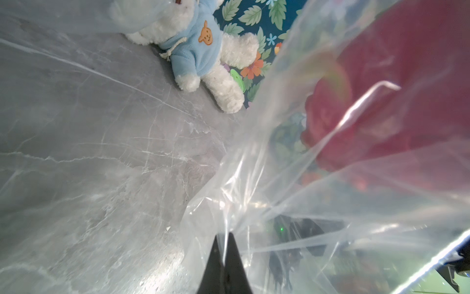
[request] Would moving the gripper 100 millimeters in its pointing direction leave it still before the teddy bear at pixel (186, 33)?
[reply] yep
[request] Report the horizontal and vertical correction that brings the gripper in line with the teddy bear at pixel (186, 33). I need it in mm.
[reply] left 71 and up 127
